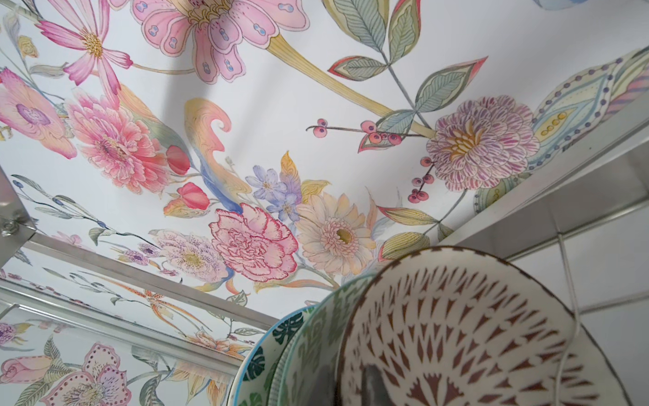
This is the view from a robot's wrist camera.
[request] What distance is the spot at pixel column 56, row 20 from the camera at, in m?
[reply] 0.272 m.
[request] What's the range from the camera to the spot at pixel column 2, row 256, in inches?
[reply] 10.2 in.
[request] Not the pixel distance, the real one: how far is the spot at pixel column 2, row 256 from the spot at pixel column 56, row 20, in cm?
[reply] 18.5 cm.
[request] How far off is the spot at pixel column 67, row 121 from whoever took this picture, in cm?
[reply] 34.8 cm.
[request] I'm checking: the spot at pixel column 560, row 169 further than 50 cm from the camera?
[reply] Nope.
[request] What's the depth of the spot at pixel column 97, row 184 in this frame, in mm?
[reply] 411 mm.
